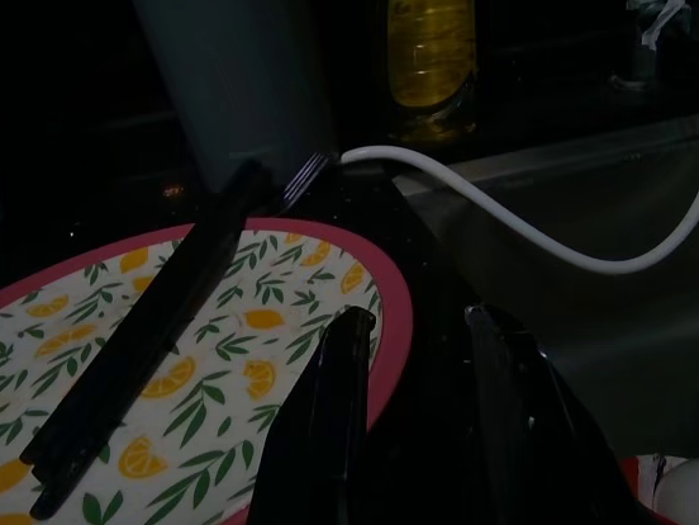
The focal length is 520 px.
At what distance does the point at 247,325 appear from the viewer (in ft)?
0.711

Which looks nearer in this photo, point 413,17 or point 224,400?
point 224,400

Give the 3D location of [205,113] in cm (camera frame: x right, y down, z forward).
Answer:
(-9.4, -9.8, 34.0)

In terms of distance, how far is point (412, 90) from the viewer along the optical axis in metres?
0.418

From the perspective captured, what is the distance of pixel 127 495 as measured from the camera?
0.508ft

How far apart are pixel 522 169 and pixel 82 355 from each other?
12.91 inches

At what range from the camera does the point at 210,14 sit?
30.5cm

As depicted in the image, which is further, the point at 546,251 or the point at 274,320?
the point at 546,251

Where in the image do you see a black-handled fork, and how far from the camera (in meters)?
(156, 329), 0.218 meters

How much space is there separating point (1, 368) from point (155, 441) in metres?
0.100

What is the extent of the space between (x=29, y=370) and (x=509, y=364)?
0.211 m

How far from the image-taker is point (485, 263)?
40.2 cm

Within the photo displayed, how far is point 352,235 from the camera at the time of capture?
0.240 metres

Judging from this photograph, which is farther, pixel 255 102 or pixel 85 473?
pixel 255 102

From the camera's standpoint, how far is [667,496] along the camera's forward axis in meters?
0.309

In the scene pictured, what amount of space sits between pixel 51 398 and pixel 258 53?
22.5 cm

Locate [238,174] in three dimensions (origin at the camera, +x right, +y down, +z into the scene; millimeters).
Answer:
(-71, -57, 333)

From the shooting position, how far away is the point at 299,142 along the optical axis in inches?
13.97
